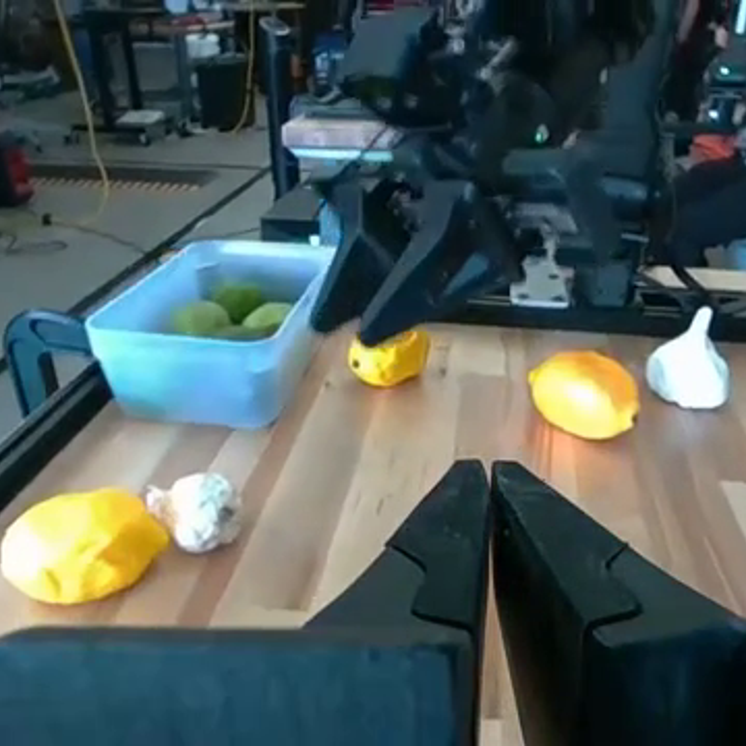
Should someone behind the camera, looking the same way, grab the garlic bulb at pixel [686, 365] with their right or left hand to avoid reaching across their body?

Right

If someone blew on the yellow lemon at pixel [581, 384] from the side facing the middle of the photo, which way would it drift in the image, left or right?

Right

